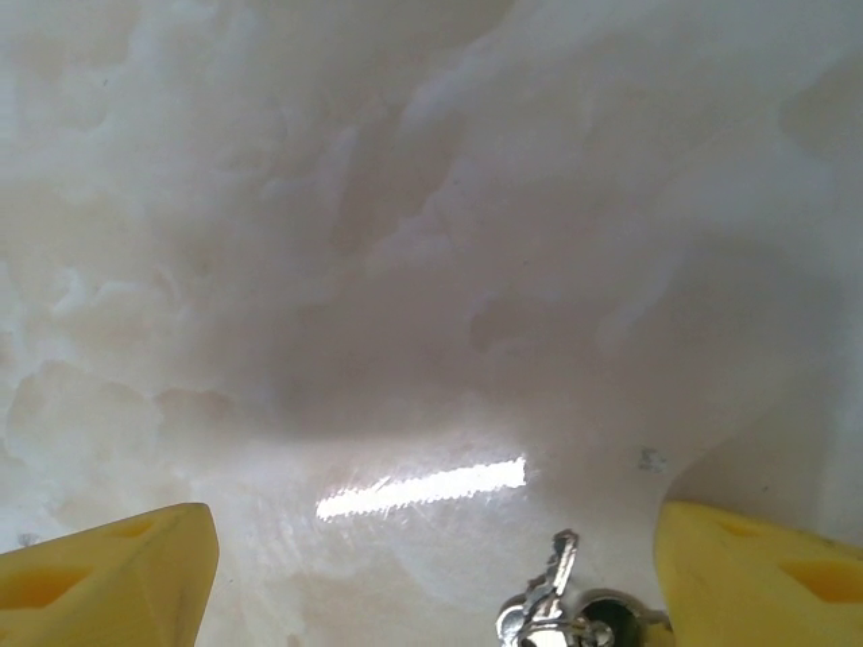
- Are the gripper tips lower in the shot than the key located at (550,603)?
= no
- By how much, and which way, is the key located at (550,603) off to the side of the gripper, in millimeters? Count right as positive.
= 23
